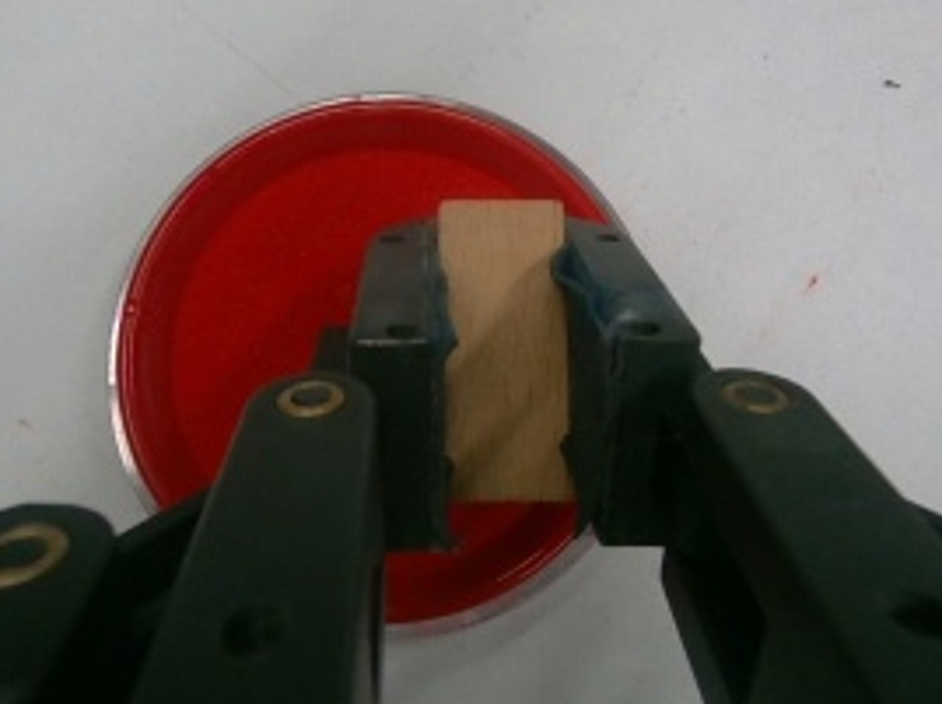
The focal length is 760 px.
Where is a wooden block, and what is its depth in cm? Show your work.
Location: (499, 236)
Edges: (499, 199), (510, 500)
Apparent size = √((510 − 499)² + (500 − 199)²) = 301 px
Physical size ≈ 3.9 cm
Depth = focal length × physical size ÷ apparent size = 760 × 3.9 ÷ 301 = 9.8 cm
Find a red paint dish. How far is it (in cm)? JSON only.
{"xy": [344, 169], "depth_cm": 11.5}
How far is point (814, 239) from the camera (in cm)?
12.7
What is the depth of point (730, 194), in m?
0.129
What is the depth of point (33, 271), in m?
0.125
